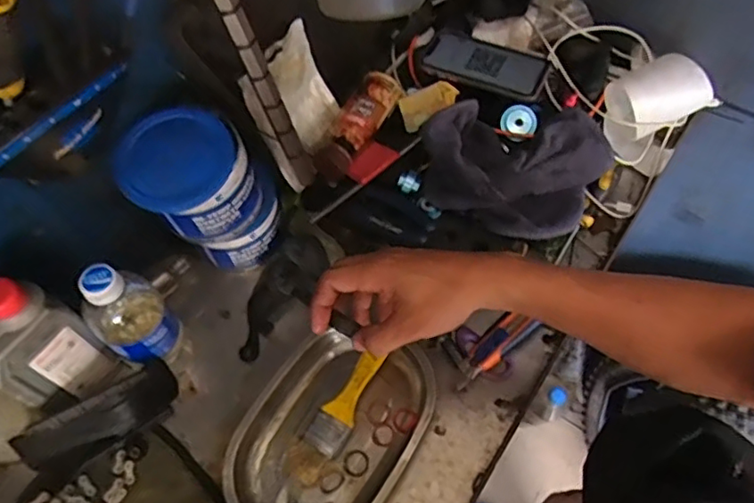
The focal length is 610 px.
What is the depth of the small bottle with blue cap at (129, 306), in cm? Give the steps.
Opposite edges: (84, 268), (173, 357)
Physical size ≈ 11.7 cm
Size in the image = √((173 - 84)² + (357 - 268)²) = 126 px
Distance = focal length · physical size / size in the image = 610 · 11.7 / 126 = 56.6 cm
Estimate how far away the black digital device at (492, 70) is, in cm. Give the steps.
Opposite edges: (425, 51), (543, 85)
Physical size ≈ 14.8 cm
Size in the image = √((543 - 425)² + (85 - 51)²) = 123 px
Distance = focal length · physical size / size in the image = 610 · 14.8 / 123 = 73.4 cm
